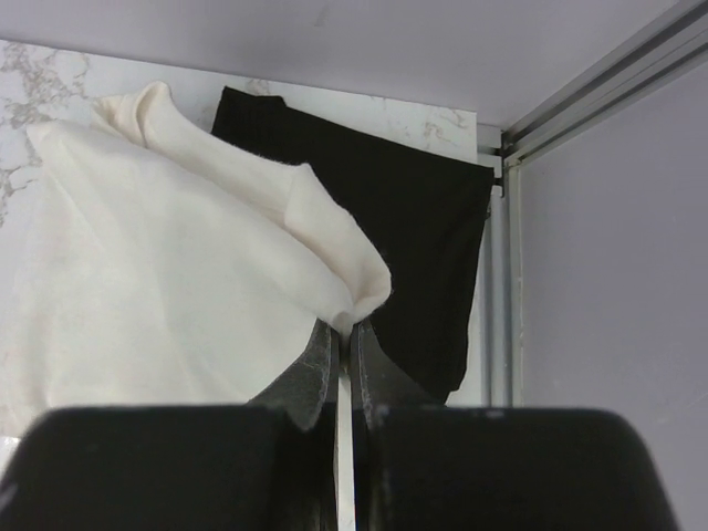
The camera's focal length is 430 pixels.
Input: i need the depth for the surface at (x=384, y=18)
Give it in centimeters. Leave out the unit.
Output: 28
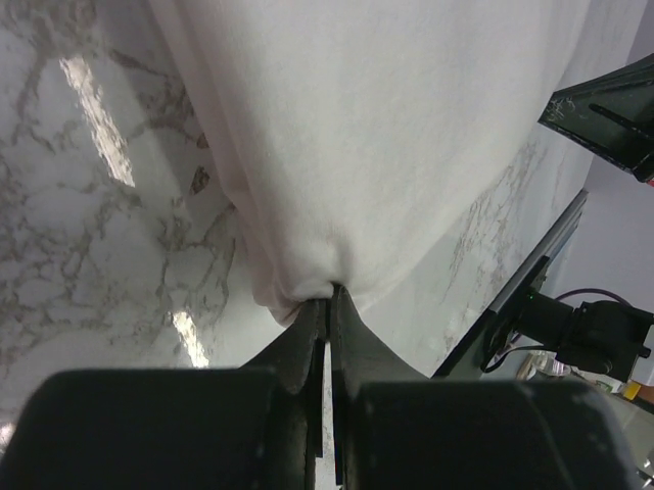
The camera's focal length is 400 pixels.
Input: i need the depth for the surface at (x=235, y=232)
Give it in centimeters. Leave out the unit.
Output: 14
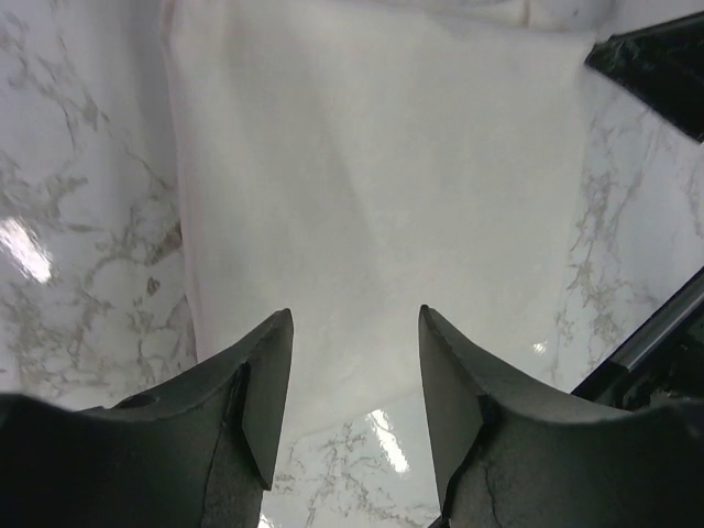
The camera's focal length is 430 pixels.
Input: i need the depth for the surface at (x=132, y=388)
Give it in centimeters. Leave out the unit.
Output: 20
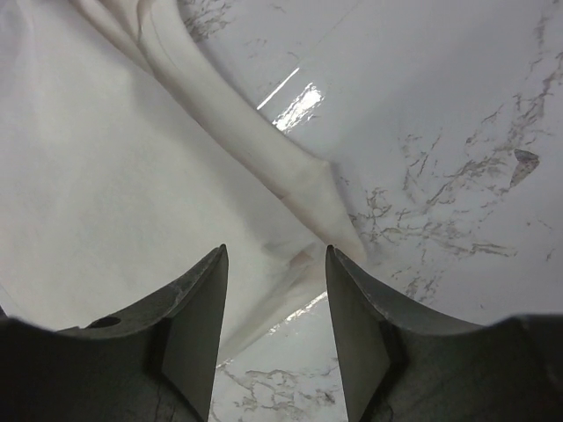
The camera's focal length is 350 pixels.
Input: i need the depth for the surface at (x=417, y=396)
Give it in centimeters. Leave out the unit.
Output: 6
